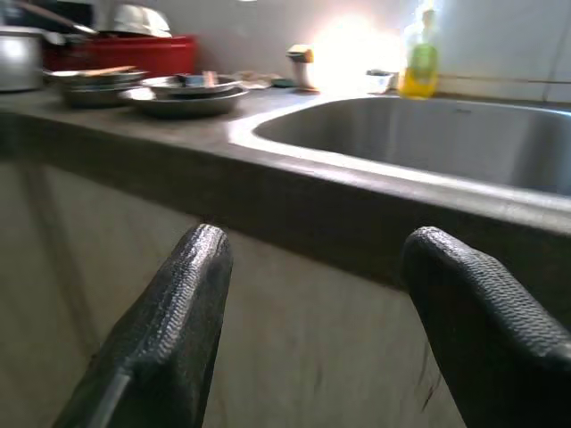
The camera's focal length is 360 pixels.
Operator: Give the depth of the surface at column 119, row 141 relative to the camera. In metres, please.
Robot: ~0.424 metres
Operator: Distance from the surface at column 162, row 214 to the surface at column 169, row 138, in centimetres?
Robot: ~10.8 centimetres
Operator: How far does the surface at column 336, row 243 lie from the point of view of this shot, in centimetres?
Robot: ~30.8 centimetres
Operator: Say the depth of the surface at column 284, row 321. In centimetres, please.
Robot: ~40.3 centimetres
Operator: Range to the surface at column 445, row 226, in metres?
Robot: ~0.245 metres
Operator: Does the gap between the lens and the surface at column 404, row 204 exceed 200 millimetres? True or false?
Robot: true
